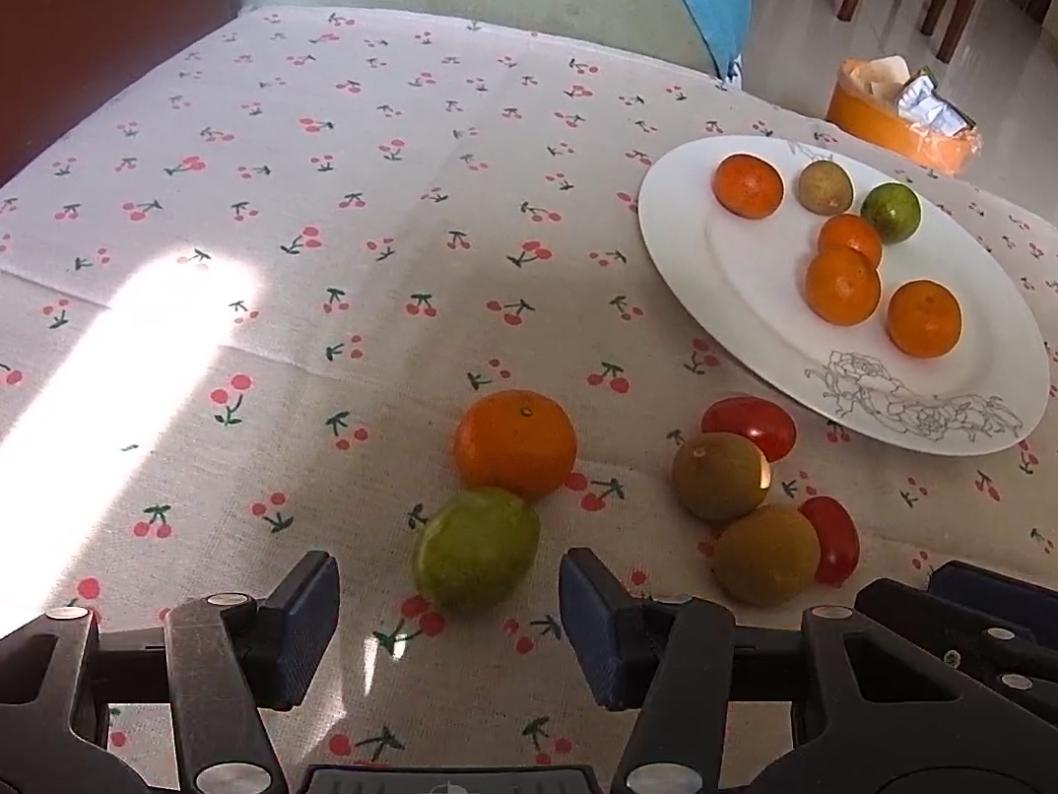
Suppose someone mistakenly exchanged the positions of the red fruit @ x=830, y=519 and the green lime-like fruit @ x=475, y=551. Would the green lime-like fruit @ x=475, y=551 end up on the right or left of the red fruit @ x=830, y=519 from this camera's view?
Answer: Right.
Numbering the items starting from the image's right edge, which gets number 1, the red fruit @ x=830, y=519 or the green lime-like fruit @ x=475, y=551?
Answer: The red fruit.
